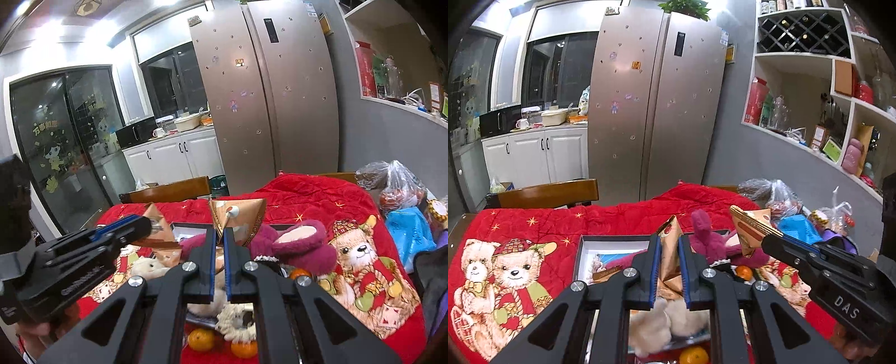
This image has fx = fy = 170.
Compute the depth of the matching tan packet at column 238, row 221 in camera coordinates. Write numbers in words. thirteen centimetres
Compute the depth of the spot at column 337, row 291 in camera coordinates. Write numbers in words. nineteen centimetres
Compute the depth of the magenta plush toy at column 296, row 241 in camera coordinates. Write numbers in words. twenty-one centimetres
